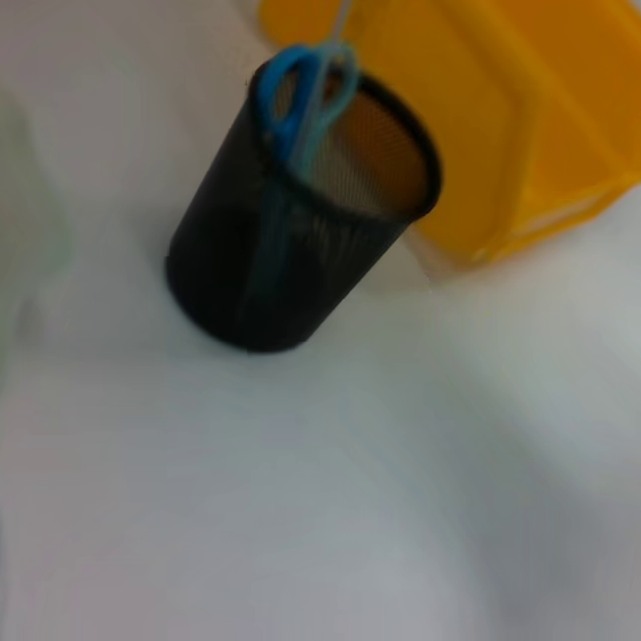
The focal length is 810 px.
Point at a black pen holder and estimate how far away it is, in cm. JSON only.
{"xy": [293, 227], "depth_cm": 29.4}
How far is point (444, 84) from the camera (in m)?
0.397
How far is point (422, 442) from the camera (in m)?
0.372
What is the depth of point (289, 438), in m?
0.341
